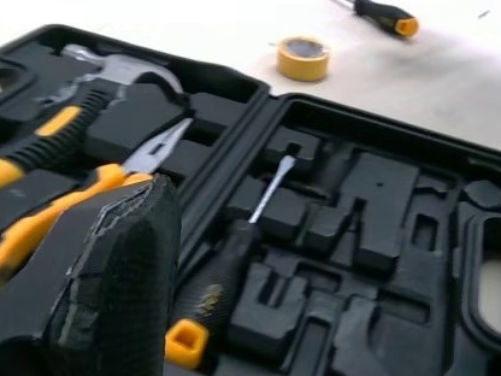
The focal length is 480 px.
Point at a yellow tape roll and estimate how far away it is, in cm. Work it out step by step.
Position in the image: (302, 57)
Edges: (277, 59), (328, 59)
Span in pixels = 328 - 277 = 51 px
Physical span ≈ 4.4 cm
Distance = focal length · physical span / span in pixels = 480 · 4.4 / 51 = 41.4 cm
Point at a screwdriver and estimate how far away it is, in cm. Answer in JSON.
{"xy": [206, 300], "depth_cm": 21.3}
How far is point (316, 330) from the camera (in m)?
0.228
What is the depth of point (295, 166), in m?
0.310
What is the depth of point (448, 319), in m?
0.244
